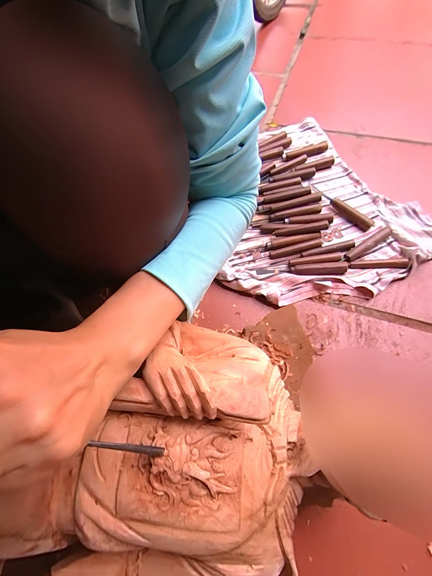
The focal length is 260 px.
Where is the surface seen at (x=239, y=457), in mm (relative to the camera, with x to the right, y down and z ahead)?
(18, 131, 202)

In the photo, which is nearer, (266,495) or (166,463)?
(166,463)

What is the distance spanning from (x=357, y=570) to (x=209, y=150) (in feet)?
1.725

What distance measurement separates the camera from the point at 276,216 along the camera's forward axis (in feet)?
1.917

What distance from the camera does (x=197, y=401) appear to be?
179 mm

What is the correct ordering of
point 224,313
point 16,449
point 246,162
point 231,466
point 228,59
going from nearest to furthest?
point 16,449
point 228,59
point 231,466
point 246,162
point 224,313

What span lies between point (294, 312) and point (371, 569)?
0.342 meters

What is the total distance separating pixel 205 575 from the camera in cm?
19.9

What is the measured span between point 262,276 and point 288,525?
38.2 cm

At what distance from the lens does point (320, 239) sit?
54.8 cm

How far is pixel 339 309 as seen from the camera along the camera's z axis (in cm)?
49.3

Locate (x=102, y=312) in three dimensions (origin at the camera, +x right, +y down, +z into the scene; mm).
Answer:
(-76, 17, 174)

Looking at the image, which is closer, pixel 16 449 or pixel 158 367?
pixel 16 449

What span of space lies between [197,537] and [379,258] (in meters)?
0.547

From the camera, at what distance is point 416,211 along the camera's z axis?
0.583m

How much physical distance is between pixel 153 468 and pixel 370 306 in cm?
47.0

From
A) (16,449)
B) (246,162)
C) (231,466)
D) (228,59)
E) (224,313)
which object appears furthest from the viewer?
(224,313)

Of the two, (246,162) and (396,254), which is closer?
(246,162)

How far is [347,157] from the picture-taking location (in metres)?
0.727

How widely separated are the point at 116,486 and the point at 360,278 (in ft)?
1.648

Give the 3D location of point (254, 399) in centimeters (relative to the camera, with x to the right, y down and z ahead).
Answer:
(2.7, 7.9, 18.4)

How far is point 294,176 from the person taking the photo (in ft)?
2.103

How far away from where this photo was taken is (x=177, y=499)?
18.0cm
